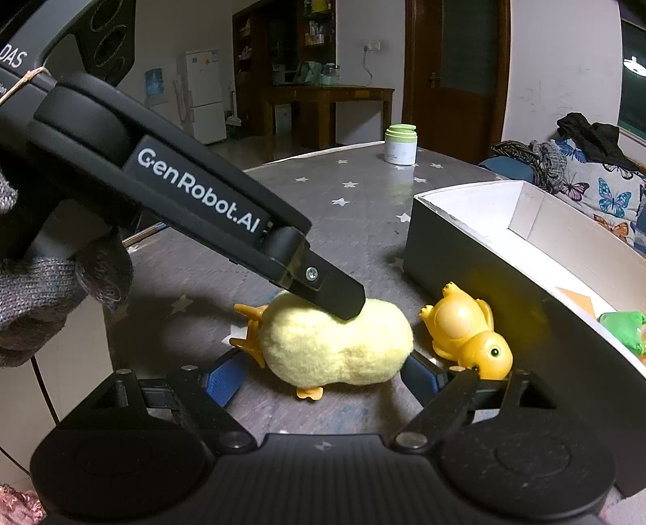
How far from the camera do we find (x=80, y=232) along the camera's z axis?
75 mm

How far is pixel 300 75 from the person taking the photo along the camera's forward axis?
2.002 metres

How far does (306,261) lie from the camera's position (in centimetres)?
10.6

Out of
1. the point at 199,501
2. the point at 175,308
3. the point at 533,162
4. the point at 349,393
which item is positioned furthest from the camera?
the point at 533,162

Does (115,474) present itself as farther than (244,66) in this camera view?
No

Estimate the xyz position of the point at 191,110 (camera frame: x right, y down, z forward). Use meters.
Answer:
(-1.720, -2.250, 3.260)

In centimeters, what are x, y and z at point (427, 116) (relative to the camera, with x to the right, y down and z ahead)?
(87.3, -134.5, 210.0)

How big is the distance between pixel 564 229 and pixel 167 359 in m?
0.393

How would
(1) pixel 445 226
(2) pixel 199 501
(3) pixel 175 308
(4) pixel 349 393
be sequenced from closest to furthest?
1. (2) pixel 199 501
2. (4) pixel 349 393
3. (1) pixel 445 226
4. (3) pixel 175 308

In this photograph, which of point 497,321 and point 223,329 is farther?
point 223,329

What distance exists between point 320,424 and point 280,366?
50 millimetres

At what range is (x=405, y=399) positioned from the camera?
16.2 centimetres

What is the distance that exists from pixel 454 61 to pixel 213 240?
2.537m

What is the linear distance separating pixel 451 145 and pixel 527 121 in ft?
2.422

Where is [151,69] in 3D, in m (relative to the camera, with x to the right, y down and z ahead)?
(-2.271, -2.810, 2.788)

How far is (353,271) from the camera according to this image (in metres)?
0.261

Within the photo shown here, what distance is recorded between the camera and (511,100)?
1.389 meters

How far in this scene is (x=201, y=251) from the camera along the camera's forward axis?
291 mm

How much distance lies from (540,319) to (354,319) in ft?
0.366

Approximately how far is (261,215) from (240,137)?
14.499 ft

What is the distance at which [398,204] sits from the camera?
0.372 m

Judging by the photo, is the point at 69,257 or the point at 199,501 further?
the point at 69,257

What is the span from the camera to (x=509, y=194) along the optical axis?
277mm
